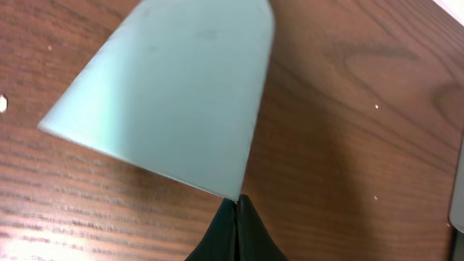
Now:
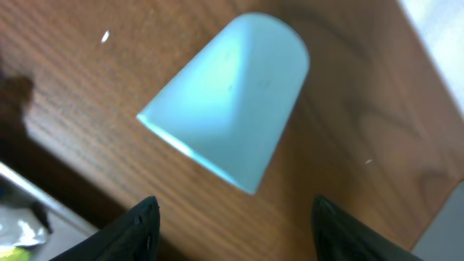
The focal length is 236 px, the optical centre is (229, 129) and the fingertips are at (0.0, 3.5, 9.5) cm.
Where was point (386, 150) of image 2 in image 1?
[389, 85]
